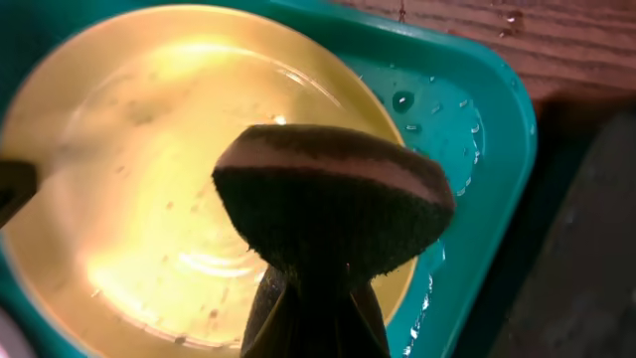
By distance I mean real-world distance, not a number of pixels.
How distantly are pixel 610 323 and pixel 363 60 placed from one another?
19.3 cm

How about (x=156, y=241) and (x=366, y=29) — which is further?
(x=156, y=241)

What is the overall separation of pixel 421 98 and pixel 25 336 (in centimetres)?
25.1

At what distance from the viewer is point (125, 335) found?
0.564ft

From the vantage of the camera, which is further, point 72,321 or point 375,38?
point 72,321

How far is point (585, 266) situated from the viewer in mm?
165

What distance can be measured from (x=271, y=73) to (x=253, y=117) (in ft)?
0.072

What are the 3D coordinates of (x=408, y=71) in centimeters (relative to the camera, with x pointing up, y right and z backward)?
(4.7, 4.1, -14.2)

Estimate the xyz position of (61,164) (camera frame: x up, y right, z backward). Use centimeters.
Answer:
(0.6, -12.1, -15.3)

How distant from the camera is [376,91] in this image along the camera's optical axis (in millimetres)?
145

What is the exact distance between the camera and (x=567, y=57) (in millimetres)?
142

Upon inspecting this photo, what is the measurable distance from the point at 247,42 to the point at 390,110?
0.070 meters

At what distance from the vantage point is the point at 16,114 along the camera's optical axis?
13.1 centimetres

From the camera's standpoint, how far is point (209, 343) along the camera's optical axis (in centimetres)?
17.9

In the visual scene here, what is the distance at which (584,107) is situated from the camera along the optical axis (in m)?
0.142

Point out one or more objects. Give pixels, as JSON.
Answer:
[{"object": "dark sponge", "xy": [333, 194]}]

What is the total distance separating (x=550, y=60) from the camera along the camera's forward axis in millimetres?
142

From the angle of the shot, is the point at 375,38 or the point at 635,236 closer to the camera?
the point at 375,38
